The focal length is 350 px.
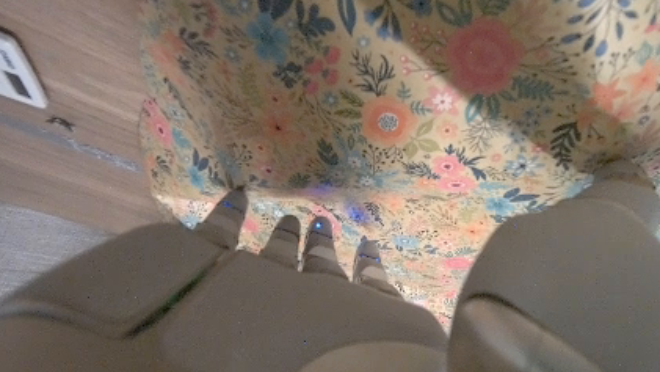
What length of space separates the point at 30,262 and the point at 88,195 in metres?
0.17

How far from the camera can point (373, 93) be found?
0.384 ft

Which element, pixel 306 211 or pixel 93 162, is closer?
pixel 306 211

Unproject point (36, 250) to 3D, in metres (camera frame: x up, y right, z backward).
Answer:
(-0.073, -0.348, -0.491)

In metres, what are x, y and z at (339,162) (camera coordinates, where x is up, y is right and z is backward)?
(0.009, 0.005, -0.149)

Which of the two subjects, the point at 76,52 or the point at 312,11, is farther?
the point at 76,52

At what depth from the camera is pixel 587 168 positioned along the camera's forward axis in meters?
0.11

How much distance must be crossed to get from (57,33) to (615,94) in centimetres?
23.2

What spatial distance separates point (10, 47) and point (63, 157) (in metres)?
0.15

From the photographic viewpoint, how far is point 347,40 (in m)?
0.11

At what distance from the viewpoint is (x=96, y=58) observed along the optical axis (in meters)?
0.20

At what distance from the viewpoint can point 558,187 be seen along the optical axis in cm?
12.1

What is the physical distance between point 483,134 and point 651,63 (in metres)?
0.05

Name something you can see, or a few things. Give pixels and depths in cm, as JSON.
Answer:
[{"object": "paper", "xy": [508, 38], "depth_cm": 9.0}]

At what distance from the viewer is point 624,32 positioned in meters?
0.08

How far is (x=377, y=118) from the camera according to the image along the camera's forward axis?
12.4 cm

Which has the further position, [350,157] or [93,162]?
[93,162]

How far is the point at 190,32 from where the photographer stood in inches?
5.02
